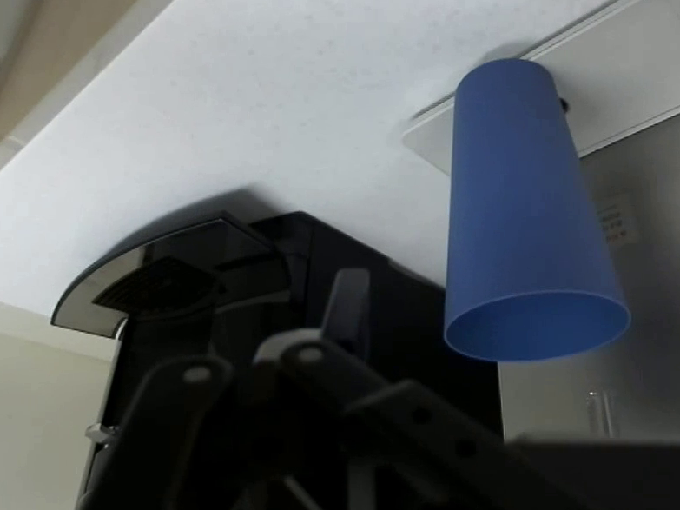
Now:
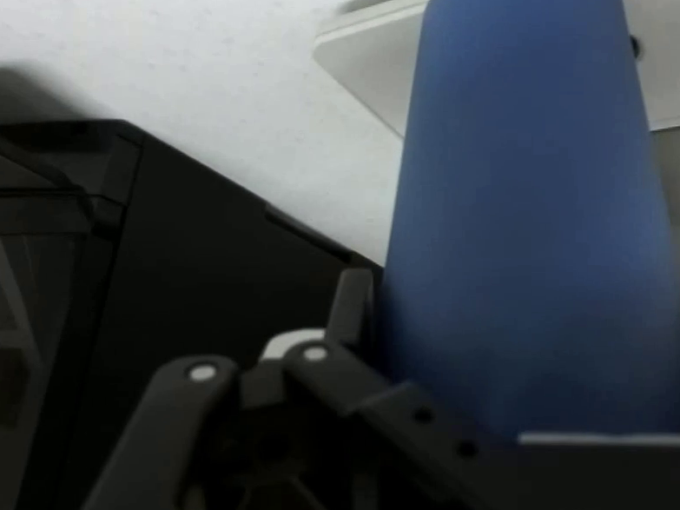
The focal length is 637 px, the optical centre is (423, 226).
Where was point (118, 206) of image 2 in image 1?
[304, 265]
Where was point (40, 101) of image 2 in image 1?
[258, 207]
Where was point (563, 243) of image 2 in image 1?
[511, 179]
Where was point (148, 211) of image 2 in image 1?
[320, 263]
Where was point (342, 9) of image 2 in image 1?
[413, 117]
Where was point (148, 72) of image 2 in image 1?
[315, 176]
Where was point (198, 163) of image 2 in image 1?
[344, 234]
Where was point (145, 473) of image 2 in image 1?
on the gripper
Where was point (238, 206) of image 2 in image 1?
[371, 261]
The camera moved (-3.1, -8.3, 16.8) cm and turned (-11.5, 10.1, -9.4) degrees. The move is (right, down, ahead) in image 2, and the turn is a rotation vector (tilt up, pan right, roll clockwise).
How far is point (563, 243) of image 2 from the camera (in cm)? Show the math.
Match in image 1: (511, 179)
Lens distortion: small
With the camera's turn undone = (511, 179) rotated by (11.5, -10.1, 9.4) degrees = (417, 54)
Parallax in y = 54 - 243 = -189 px
Pixels from centre = 54 - 226 = -172 px
Depth = (focal length * move down - pixels from centre * move ahead) / parallax = (637 * (-8.3) - (-172) * 16.8) / (-189) = (-5287.1 - (-2889.6)) / (-189) = -2397.5 / (-189) = 12.7 cm
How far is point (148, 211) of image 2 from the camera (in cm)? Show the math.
Match in image 1: (320, 263)
Lens distortion: small
With the camera's turn undone = (320, 263) rotated by (11.5, -10.1, 9.4) degrees = (204, 105)
Parallax in y = 105 - 211 = -106 px
Pixels from centre = 105 - 226 = -121 px
Depth = (focal length * move down - pixels from centre * move ahead) / parallax = (637 * (-8.3) - (-121) * 16.8) / (-106) = (-5287.1 - (-2032.8)) / (-106) = -3254.3 / (-106) = 30.7 cm
